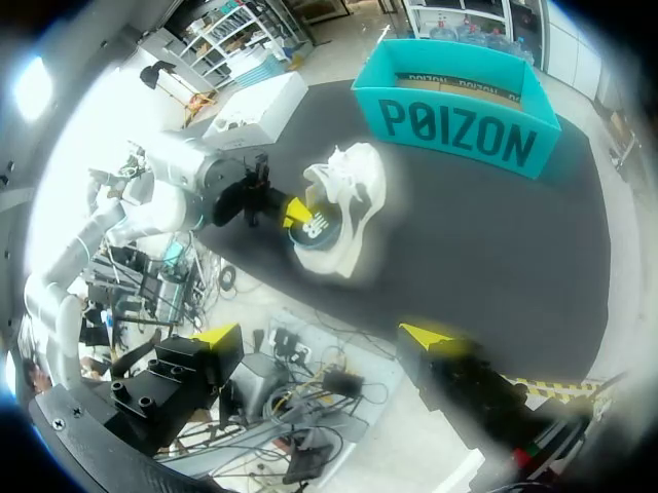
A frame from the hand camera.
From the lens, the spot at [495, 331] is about 10.2 inches away.
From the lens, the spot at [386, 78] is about 17.0 inches away.
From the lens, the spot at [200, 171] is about 12.1 inches away.
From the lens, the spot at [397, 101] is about 12.3 inches away.
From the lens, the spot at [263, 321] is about 53.1 inches away.
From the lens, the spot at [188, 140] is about 12.2 inches away.
